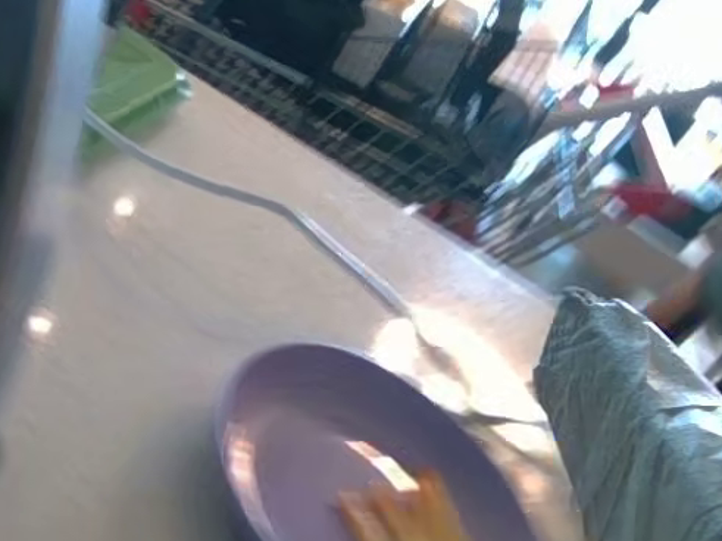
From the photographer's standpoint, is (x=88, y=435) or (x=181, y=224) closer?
(x=88, y=435)

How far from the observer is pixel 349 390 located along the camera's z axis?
0.544 m

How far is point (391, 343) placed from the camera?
64.7 centimetres

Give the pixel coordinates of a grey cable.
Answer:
[328, 244]

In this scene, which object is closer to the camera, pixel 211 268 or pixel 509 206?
pixel 211 268

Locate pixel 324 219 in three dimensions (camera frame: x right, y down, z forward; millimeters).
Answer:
(-30, -38, 728)

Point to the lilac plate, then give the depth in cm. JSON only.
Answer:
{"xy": [378, 506], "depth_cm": 49.8}

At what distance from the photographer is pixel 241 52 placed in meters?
1.231

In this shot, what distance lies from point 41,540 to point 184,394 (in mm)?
135

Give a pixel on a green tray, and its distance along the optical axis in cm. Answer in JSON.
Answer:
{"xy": [131, 80], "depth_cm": 66.4}

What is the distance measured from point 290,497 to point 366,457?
71mm

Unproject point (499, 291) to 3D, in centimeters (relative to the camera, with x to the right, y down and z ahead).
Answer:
(10.5, 1.8, 81.1)

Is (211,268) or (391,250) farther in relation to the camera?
(391,250)

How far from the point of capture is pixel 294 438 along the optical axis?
1.652 ft

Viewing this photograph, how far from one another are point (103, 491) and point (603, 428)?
0.318 m

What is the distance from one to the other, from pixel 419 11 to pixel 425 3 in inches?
1.19

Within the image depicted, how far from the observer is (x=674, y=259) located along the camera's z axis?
8.351 feet

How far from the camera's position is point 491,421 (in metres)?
0.645

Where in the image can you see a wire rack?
(365, 124)

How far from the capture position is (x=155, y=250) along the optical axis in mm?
559

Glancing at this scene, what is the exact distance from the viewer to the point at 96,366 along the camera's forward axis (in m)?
0.453
